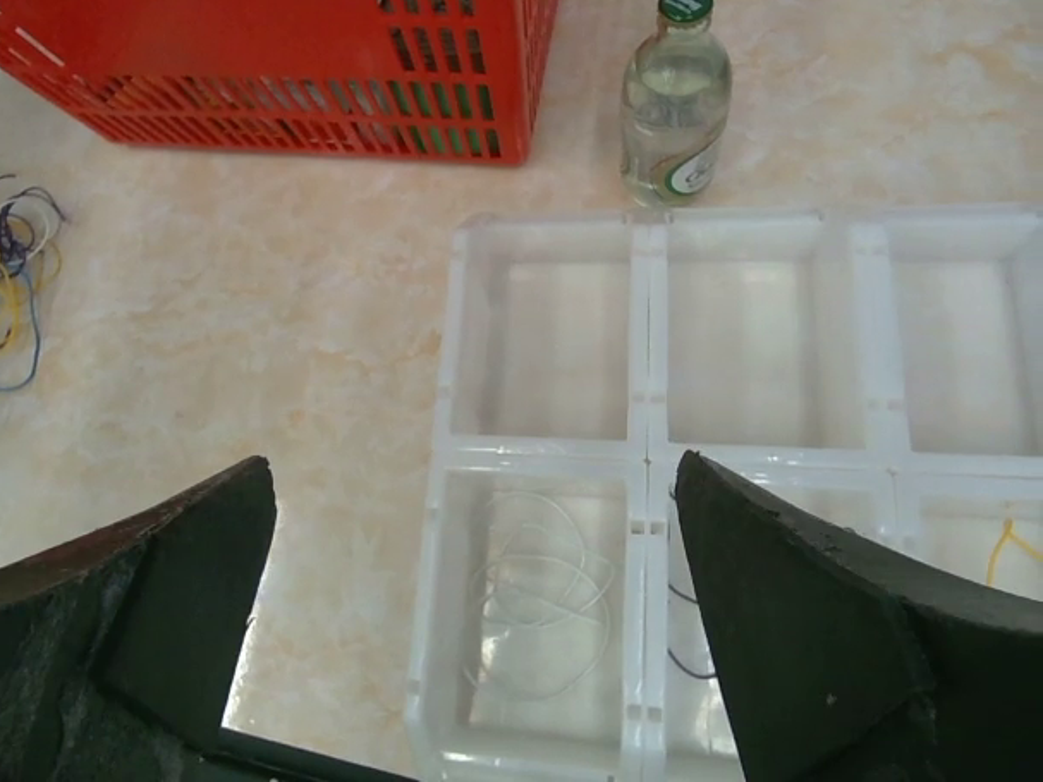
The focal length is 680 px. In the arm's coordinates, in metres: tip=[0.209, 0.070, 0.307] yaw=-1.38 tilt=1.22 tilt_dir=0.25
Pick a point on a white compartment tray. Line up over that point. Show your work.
White compartment tray: pixel (846, 356)
Where the gripper would land: (564, 563)
Error right in the picture ≈ 0.167 m
Error up in the picture ≈ 0.105 m
Picture right, in the arm's axes = (cos(yaw), sin(yaw)) = (cos(-1.38), sin(-1.38)) = (0.190, -0.982)
Picture up, in the arm's axes = (-sin(yaw), cos(yaw)) = (0.982, 0.190)
Move = error right * picture right + error up * picture up = 0.167 * (0.190, -0.982) + 0.105 * (0.982, 0.190) = (0.135, -0.144) m
New position = tip + move = (0.209, 0.070) + (0.135, -0.144) = (0.344, -0.074) m
Distance to move = sqrt(0.135^2 + (-0.144)^2) = 0.197 m
Lined up already (within 0.02 m)? 0.197 >= 0.02, so no
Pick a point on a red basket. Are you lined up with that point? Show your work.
Red basket: pixel (330, 55)
Where the gripper would land: (564, 563)
Error right in the picture ≈ -0.123 m
Error up in the picture ≈ 0.294 m
Picture right, in the arm's axes = (cos(yaw), sin(yaw)) = (cos(-1.38), sin(-1.38)) = (0.190, -0.982)
Picture up, in the arm's axes = (-sin(yaw), cos(yaw)) = (0.982, 0.190)
Move = error right * picture right + error up * picture up = -0.123 * (0.190, -0.982) + 0.294 * (0.982, 0.190) = (0.265, 0.177) m
New position = tip + move = (0.209, 0.070) + (0.265, 0.177) = (0.474, 0.247) m
Distance to move = sqrt(0.265^2 + 0.177^2) = 0.319 m
Lined up (within 0.02 m)? 0.319 >= 0.02, so no
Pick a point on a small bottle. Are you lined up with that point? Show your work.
Small bottle: pixel (677, 73)
Where the gripper would land: (564, 563)
Error right in the picture ≈ 0.082 m
Error up in the picture ≈ 0.251 m
Picture right, in the arm's axes = (cos(yaw), sin(yaw)) = (cos(-1.38), sin(-1.38)) = (0.190, -0.982)
Picture up, in the arm's axes = (-sin(yaw), cos(yaw)) = (0.982, 0.190)
Move = error right * picture right + error up * picture up = 0.082 * (0.190, -0.982) + 0.251 * (0.982, 0.190) = (0.262, -0.033) m
New position = tip + move = (0.209, 0.070) + (0.262, -0.033) = (0.471, 0.037) m
Distance to move = sqrt(0.262^2 + (-0.033)^2) = 0.264 m
Lined up (within 0.02 m)? 0.264 >= 0.02, so no
